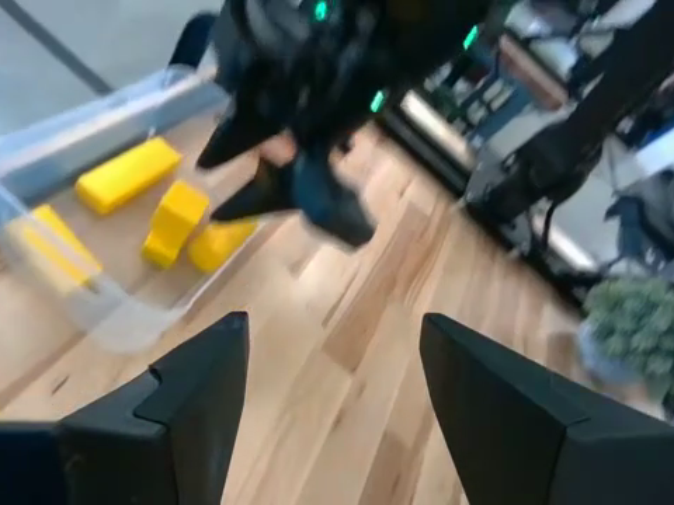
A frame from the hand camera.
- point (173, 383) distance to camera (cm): 6.8
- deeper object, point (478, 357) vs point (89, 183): point (89, 183)
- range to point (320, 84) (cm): 26.4
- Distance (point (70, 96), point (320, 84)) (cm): 156.2
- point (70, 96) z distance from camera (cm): 147.1
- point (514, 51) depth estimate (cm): 155.2
